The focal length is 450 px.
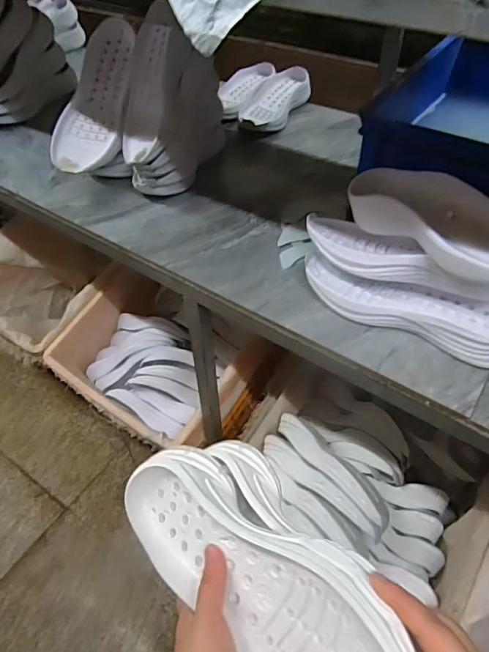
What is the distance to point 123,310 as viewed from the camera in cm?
133.2

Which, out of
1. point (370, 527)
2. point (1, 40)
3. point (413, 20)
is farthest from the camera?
point (1, 40)

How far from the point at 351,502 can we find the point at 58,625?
94.4 centimetres

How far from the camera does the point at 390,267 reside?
1.855 feet

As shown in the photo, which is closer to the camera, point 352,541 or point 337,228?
point 337,228

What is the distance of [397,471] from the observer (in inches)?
36.31

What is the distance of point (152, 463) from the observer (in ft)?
1.32

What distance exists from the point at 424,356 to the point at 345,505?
0.38 m

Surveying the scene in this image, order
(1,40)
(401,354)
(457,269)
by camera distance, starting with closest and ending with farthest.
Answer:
(457,269), (401,354), (1,40)

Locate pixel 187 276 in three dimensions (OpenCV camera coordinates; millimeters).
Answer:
(-86, -75, 678)

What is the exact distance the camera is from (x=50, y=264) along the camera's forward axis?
1.52 metres

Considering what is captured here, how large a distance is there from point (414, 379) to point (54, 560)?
1.25 meters

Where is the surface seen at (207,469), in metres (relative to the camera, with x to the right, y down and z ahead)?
(-0.033, 0.126, 0.394)

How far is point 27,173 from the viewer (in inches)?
35.76

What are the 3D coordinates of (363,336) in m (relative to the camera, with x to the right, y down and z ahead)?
(0.154, 0.014, 0.578)

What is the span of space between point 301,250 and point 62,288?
119.7cm

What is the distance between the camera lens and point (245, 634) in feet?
1.10

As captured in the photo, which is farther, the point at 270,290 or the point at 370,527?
the point at 370,527

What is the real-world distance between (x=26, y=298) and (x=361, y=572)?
1.53 metres

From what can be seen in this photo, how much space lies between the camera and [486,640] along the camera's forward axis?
29.43 inches

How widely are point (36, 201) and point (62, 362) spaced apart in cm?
48.3

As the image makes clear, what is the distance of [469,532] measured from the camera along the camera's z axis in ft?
2.73
